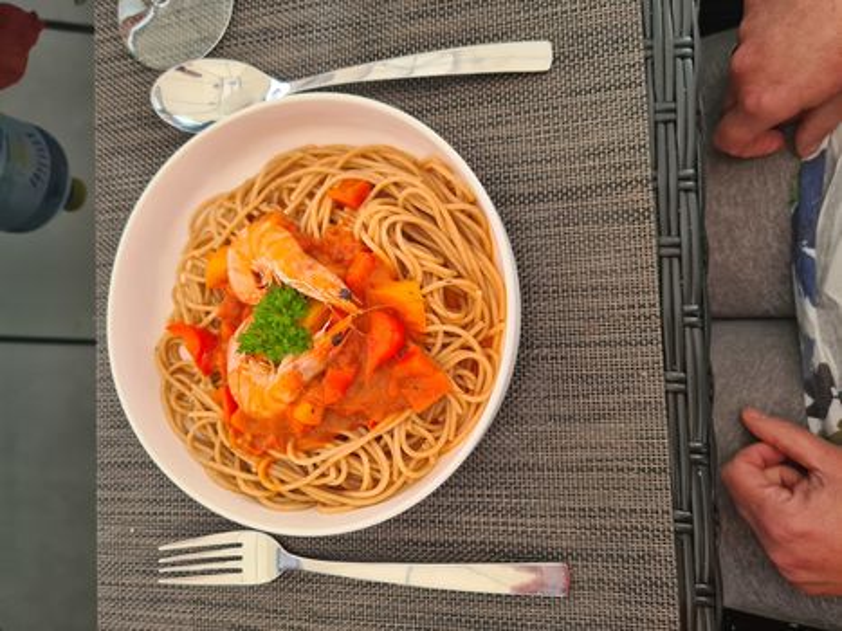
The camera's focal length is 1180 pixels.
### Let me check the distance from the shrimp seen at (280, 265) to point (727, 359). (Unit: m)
about 0.282m

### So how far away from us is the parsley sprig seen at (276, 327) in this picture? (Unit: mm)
about 557mm

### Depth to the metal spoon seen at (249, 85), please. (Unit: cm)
about 61.0cm

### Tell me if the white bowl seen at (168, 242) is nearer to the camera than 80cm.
yes

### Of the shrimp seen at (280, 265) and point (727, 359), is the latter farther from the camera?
yes

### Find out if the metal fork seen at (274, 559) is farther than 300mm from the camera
yes

